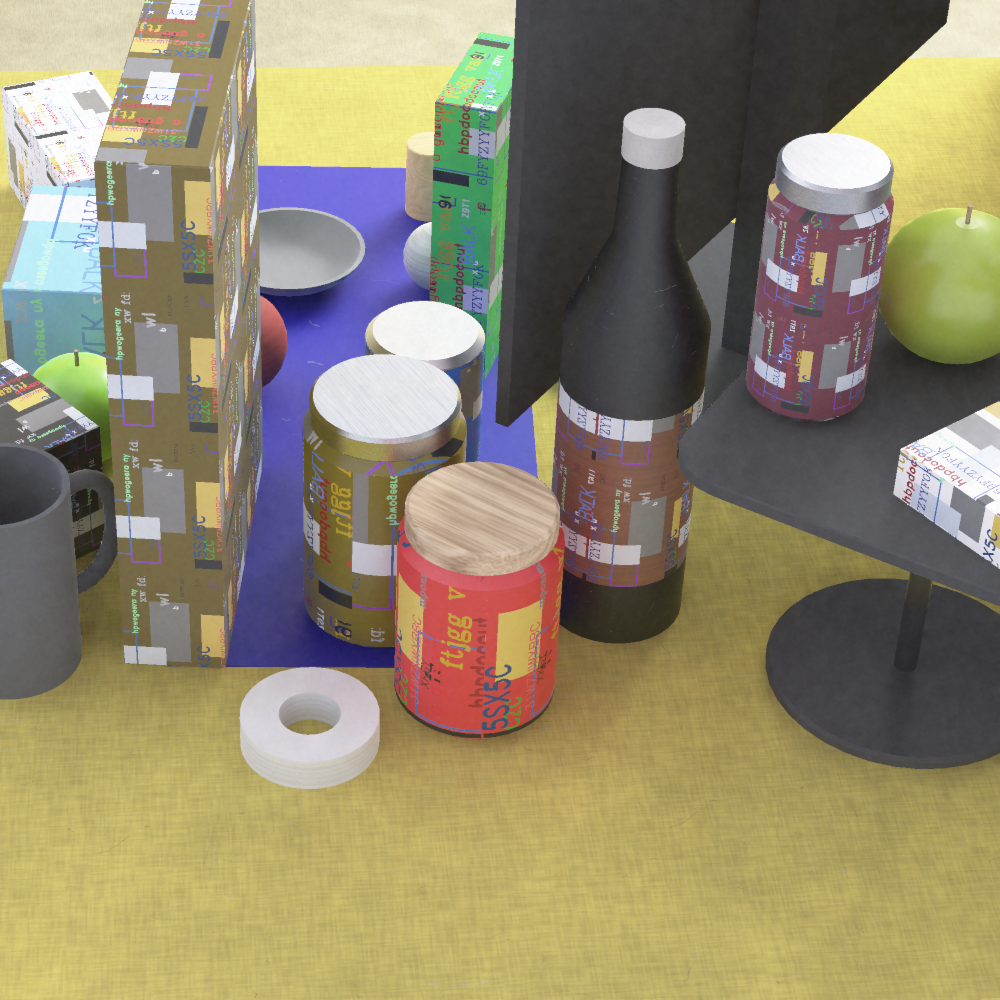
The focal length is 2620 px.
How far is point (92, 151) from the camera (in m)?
1.67
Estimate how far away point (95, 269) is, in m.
1.56
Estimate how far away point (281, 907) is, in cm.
126.2
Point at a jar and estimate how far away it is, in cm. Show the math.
Pixel: (369, 483)
Edges: (385, 354), (385, 647)
Size in the image = 647 - 354 = 293 px
True size: about 15.7 cm
Depth = focal length * true size / size in the image = 2620 * 15.7 / 293 = 140.4 cm
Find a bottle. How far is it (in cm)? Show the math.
Pixel: (630, 403)
Edges: (559, 370), (704, 380)
Size in the image = sqrt((704 - 559)^2 + (380 - 370)^2) = 145 px
True size: about 7.4 cm
Depth = focal length * true size / size in the image = 2620 * 7.4 / 145 = 133.7 cm
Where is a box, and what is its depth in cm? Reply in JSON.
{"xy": [473, 185], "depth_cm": 153.2}
